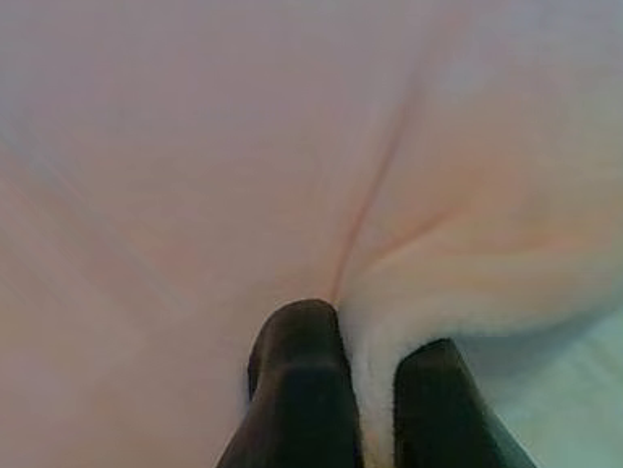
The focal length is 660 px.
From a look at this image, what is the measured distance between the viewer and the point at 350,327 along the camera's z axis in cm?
8.1

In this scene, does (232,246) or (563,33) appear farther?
(563,33)

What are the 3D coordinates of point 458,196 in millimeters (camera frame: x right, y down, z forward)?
(25, -6, 111)

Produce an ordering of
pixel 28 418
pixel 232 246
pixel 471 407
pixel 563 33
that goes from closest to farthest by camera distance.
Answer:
1. pixel 471 407
2. pixel 28 418
3. pixel 232 246
4. pixel 563 33

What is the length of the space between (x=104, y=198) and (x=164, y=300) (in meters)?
0.021

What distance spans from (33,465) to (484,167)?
8.4 cm

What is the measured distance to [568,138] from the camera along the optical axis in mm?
118

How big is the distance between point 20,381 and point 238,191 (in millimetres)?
46

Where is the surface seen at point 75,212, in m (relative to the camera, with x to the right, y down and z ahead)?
(-0.039, -0.003, 0.107)

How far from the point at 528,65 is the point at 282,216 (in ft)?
0.189

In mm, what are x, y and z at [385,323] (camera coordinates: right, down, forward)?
(9, 11, 80)

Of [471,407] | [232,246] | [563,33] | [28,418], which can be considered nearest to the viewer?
[471,407]

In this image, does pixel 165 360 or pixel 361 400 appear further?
pixel 165 360

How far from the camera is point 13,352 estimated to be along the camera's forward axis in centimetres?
9.3

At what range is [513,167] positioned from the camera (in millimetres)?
113

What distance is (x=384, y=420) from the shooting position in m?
0.068

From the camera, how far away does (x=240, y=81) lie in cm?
12.4

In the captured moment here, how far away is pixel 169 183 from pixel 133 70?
0.026 m

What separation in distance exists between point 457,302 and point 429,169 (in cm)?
3.2

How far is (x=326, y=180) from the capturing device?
0.378 ft

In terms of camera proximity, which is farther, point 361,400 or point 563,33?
point 563,33

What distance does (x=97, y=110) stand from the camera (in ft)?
0.387

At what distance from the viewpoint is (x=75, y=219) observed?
106mm
